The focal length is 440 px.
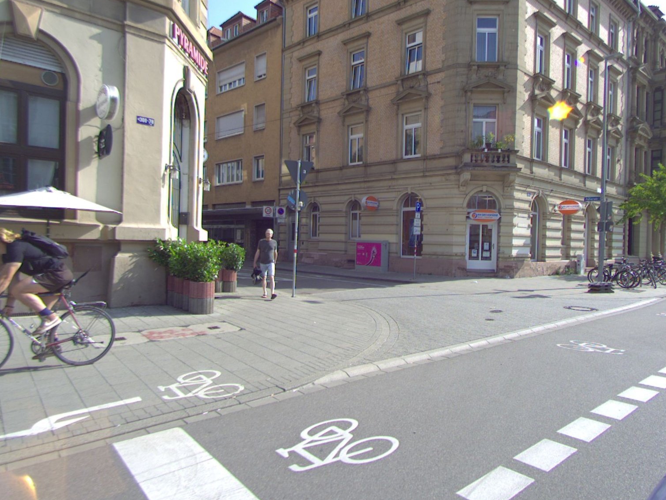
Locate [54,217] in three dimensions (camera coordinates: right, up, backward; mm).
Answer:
(-5421, 608, -8617)

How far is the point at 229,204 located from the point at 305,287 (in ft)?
58.7

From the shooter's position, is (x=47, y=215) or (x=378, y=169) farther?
(x=378, y=169)

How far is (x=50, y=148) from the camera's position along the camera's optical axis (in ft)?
28.1

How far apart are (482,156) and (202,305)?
49.8 ft

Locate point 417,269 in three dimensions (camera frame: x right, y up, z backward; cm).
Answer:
(395, -85, -2033)

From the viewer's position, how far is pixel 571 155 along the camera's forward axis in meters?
22.8

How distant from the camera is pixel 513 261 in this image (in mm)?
19039

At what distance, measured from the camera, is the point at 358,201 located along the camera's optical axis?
2337cm

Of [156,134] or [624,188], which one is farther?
[624,188]

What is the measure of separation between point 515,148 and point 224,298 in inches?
539

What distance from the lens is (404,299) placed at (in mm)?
11832

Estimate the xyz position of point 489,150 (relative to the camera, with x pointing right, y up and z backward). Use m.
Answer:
(6.56, 4.02, -18.22)

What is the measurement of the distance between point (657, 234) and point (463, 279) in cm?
2258

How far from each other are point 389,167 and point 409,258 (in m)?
4.51

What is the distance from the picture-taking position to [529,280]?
17642 millimetres

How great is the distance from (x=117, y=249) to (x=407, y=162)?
14.7 meters

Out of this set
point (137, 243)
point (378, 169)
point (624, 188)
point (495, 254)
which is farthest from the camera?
point (624, 188)

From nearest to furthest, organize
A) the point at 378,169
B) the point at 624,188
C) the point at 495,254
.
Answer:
the point at 495,254 → the point at 378,169 → the point at 624,188

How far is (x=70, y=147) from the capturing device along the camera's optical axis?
8.61 metres

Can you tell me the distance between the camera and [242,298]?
36.2 feet

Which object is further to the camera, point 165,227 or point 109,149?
point 165,227

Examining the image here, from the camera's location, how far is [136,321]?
774cm
